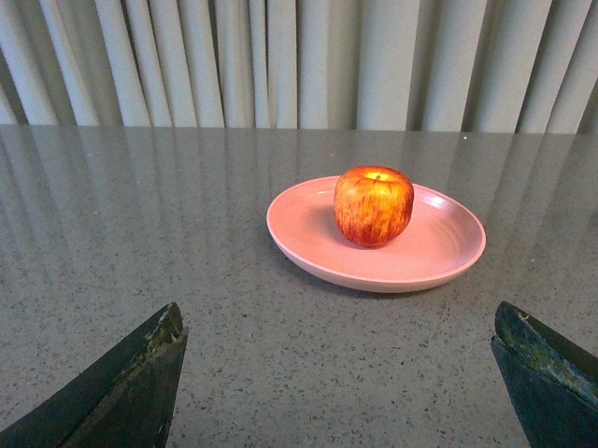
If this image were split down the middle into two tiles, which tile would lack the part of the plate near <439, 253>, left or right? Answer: left
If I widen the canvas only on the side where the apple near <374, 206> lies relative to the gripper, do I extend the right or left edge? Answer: right
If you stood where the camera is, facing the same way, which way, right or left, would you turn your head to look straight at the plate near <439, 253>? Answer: right
